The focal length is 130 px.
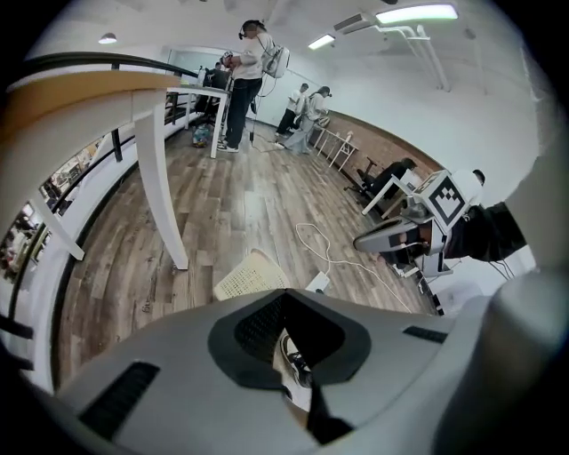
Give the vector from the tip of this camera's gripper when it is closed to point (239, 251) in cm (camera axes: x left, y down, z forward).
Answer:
(28.2, 12.0, 68.4)

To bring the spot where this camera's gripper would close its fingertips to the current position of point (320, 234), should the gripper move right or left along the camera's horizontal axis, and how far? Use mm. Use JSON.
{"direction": "right", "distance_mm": 334}

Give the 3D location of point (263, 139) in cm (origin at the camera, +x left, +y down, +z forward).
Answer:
(47.8, -201.4, 282.7)

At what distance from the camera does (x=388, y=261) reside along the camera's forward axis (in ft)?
0.692

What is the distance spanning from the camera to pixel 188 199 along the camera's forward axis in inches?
35.16

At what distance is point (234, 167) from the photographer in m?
1.450

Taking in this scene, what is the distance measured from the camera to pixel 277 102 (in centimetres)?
380.0

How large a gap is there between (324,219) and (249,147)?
1.797 metres

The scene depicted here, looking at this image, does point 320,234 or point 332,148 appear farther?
point 332,148

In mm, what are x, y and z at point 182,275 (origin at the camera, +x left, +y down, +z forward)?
(519, 267, 564)

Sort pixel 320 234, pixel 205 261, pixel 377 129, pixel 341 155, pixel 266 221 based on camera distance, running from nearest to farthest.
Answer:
pixel 205 261, pixel 266 221, pixel 320 234, pixel 377 129, pixel 341 155

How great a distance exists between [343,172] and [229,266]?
11.926 feet

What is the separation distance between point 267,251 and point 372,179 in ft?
8.138

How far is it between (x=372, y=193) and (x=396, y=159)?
1071 millimetres

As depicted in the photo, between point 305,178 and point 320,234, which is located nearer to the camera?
point 320,234

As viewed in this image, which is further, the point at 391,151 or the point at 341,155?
the point at 341,155

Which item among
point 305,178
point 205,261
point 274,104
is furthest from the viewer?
point 274,104

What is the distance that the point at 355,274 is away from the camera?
1.036 metres

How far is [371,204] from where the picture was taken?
6.219 feet

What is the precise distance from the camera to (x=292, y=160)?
7.905 feet

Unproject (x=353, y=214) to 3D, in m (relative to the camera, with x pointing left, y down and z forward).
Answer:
(-1.016, -0.139, 1.821)

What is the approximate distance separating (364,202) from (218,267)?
2.649 meters

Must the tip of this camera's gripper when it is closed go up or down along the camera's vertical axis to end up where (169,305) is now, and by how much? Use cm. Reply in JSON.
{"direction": "down", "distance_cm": 32.5}

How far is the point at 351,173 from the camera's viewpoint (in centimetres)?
310.4

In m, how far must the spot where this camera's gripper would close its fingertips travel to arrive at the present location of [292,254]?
0.849

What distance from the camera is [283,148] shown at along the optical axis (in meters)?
2.757

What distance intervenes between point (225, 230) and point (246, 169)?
975 millimetres
